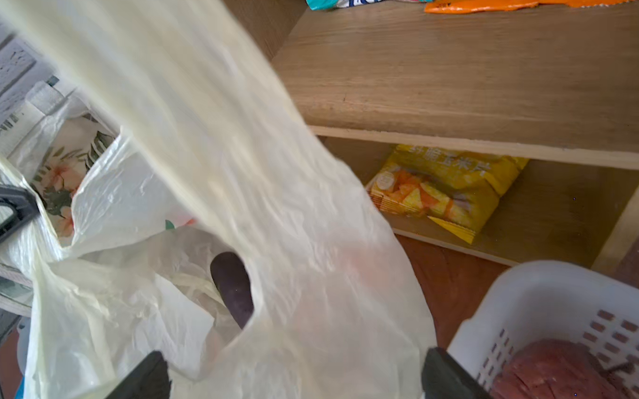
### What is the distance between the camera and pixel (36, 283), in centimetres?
19.4 centimetres.

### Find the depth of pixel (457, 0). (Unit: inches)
10.4 inches.

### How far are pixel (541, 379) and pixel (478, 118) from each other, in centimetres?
14.8 centimetres.

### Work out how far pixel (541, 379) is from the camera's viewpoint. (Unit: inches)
7.8 inches.

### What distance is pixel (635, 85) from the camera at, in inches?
7.2 inches.

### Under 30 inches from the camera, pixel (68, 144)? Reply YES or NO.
YES.

